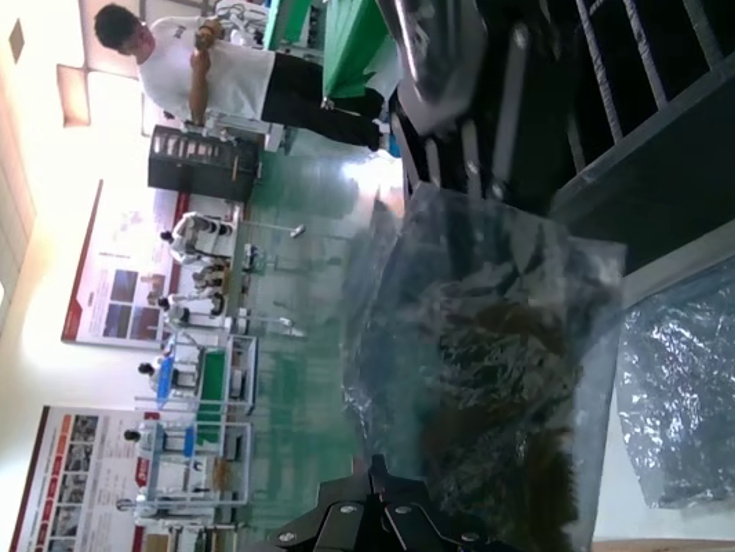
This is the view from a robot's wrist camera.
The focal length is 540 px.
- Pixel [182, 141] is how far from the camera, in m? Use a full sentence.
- From where the picture was taken, pixel [182, 141] is about 6.89 metres away.
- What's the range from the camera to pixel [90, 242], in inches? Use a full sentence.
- Seen from the camera, pixel [90, 242] lies at a depth of 278 inches.
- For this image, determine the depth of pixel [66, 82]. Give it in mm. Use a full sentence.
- From the viewpoint of this photo, pixel [66, 82] is 7240 millimetres away.
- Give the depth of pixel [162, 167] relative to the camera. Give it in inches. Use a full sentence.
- Pixel [162, 167] sits 275 inches from the camera.
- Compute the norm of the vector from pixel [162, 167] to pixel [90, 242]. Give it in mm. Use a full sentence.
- The vector from pixel [162, 167] to pixel [90, 242] has a length of 1400 millimetres.
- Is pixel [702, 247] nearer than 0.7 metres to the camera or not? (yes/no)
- Yes
